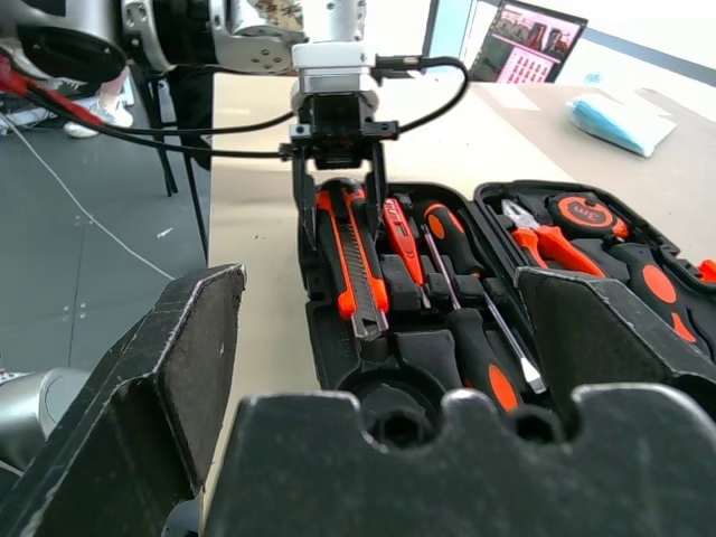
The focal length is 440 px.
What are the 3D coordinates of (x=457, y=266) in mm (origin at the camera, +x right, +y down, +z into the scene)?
(73, 5, 315)

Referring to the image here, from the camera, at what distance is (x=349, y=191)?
0.335 metres

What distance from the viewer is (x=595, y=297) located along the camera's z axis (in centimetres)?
7.2

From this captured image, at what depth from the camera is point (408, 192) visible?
0.387 meters

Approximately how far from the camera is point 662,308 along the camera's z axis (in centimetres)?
29.1

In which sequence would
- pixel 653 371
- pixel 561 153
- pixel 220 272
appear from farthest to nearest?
pixel 561 153 > pixel 220 272 > pixel 653 371

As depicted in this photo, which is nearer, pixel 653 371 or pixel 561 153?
pixel 653 371

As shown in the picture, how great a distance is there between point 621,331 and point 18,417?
417 mm

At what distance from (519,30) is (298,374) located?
3.838 feet

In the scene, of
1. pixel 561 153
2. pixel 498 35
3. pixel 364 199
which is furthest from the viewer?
pixel 498 35

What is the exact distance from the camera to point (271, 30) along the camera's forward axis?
30.1 centimetres

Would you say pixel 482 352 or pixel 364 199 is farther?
pixel 364 199

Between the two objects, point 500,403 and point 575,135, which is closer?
point 500,403

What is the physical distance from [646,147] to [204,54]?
56.0 centimetres

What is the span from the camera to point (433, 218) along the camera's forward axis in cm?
35.5

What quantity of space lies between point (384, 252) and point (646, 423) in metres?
0.286

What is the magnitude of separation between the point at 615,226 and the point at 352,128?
9.62 inches

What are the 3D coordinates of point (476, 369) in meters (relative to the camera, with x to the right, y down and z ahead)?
(0.067, 0.061, 0.243)

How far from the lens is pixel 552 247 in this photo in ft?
1.113

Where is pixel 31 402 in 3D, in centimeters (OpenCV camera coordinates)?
(-25.6, 11.4, 34.5)

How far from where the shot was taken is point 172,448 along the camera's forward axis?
6.3 centimetres

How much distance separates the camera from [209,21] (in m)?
0.297

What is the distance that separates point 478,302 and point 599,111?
0.475 m
